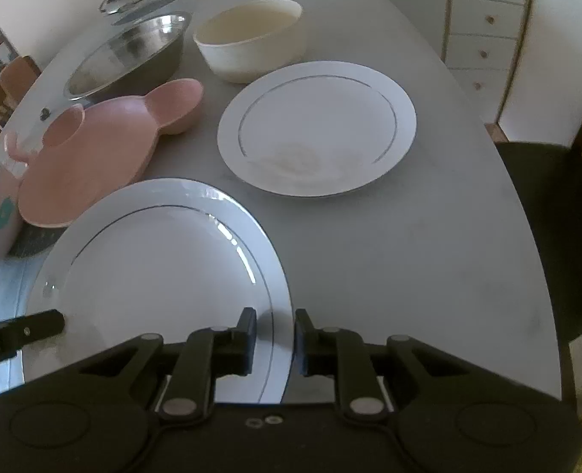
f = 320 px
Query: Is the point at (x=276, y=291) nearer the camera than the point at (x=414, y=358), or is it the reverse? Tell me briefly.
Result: The point at (x=414, y=358), by the look of it.
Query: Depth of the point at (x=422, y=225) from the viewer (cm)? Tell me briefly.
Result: About 20.2 centimeters.
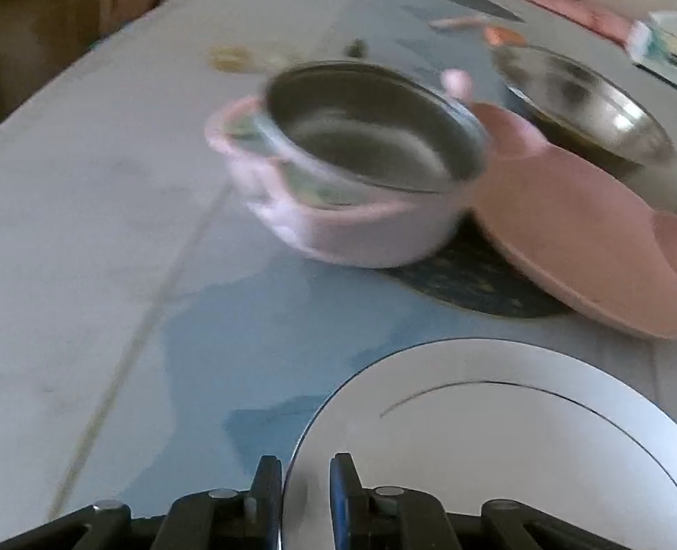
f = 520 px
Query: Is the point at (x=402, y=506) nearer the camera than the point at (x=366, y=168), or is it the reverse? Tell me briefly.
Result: The point at (x=402, y=506), by the look of it.
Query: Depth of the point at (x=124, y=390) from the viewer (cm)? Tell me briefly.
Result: About 21.7 centimeters.
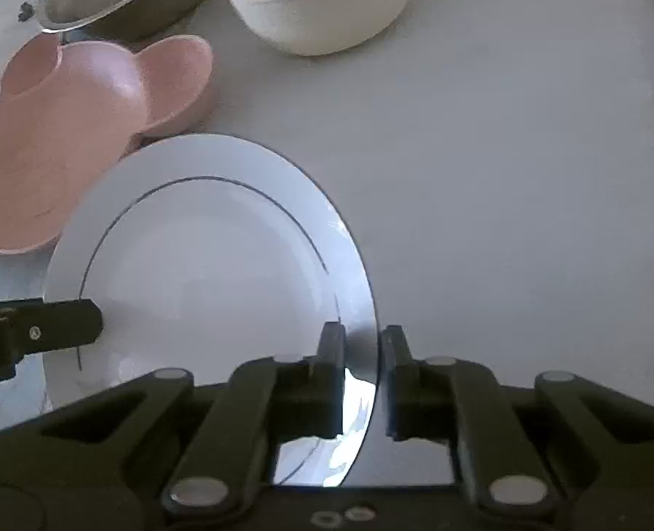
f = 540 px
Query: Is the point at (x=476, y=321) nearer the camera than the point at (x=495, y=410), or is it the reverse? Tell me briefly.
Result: The point at (x=495, y=410), by the look of it.
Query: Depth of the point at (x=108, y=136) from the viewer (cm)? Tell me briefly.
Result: About 33.3 centimeters.
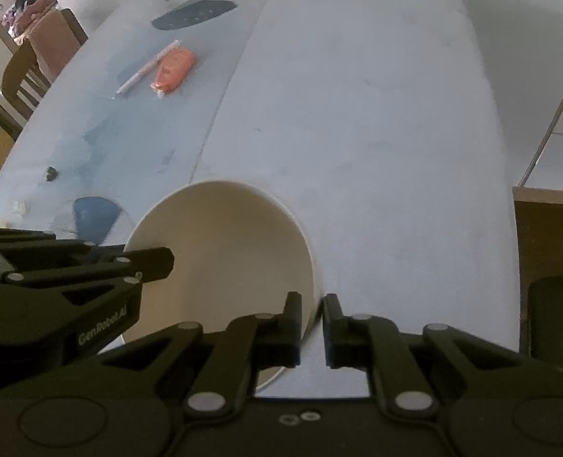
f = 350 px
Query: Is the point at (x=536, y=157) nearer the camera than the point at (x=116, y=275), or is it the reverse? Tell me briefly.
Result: The point at (x=116, y=275), by the look of it.
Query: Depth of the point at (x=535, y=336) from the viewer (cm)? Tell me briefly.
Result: About 45.8 centimeters.
